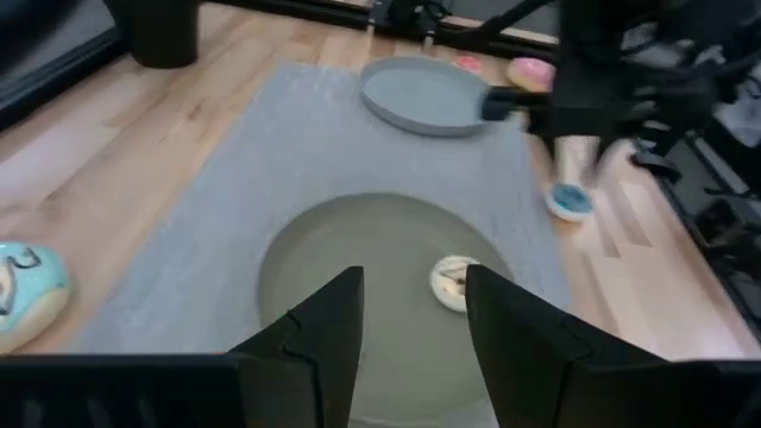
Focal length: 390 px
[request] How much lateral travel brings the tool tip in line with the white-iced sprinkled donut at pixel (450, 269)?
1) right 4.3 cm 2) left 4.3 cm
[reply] 1)
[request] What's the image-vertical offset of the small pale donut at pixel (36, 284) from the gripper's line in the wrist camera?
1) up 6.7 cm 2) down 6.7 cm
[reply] 2)
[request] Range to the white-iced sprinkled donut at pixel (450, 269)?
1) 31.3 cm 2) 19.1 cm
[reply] 1)
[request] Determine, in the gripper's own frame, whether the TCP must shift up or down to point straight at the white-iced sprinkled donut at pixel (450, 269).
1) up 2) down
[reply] 2)
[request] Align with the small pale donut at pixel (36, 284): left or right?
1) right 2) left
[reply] 2)
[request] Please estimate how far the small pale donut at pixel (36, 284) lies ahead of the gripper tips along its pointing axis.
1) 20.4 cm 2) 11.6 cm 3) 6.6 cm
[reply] 2)
